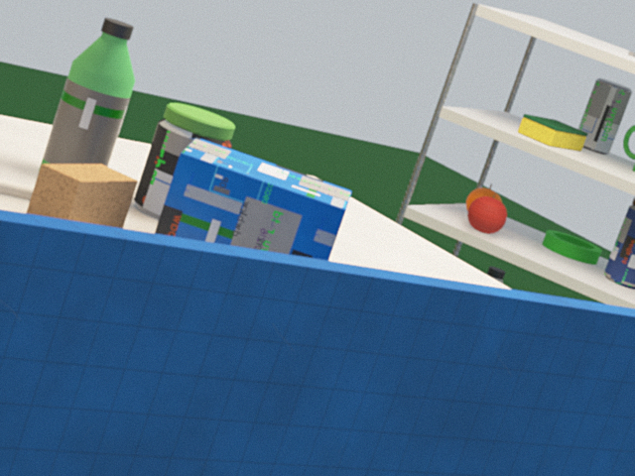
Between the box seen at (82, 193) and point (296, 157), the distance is 5.19 m.
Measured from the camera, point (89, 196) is 1.59 m away.
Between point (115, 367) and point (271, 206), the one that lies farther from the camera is point (271, 206).
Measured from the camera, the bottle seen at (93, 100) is 1.76 m away.
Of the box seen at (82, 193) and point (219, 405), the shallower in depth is point (219, 405).
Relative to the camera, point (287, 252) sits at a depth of 1.61 m.
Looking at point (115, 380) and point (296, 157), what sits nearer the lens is point (115, 380).
